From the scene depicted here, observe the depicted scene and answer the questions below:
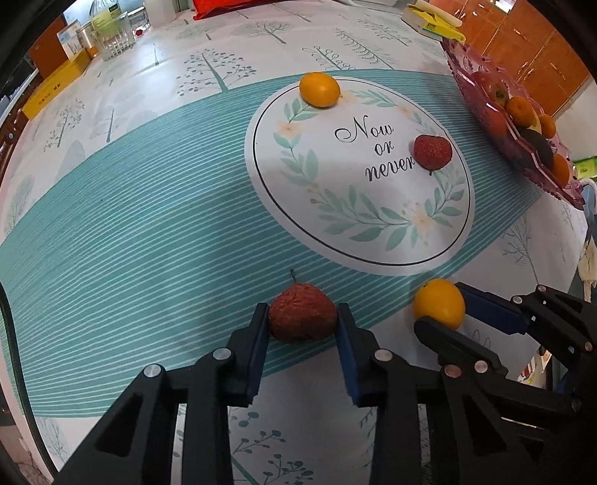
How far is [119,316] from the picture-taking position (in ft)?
0.385

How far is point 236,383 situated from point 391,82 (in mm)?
302

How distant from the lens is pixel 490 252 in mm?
153

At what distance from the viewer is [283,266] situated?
5.38 inches

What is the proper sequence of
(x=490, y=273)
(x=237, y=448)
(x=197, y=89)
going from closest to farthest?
1. (x=237, y=448)
2. (x=490, y=273)
3. (x=197, y=89)

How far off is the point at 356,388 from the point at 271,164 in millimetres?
143

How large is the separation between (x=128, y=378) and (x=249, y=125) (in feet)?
0.676

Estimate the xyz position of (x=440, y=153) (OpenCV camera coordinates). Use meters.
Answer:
(0.109, -0.070, 0.148)

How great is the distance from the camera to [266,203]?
14.8 centimetres

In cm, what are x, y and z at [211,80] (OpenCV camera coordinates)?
(-9.0, -16.9, 18.9)

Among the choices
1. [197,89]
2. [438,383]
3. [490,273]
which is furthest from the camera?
[197,89]

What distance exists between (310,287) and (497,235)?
0.607ft

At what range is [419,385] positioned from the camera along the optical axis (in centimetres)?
6.0

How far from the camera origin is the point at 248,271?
0.440 feet

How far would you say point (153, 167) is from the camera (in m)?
0.152

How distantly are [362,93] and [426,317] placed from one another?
20.7 centimetres

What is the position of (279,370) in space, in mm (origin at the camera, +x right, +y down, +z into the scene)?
(-10, 72, 118)

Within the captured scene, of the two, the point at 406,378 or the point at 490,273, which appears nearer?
the point at 406,378

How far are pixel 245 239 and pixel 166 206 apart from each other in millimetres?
63

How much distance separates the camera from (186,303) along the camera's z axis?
0.125 meters

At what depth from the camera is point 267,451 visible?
100mm

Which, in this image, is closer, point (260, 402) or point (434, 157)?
point (260, 402)
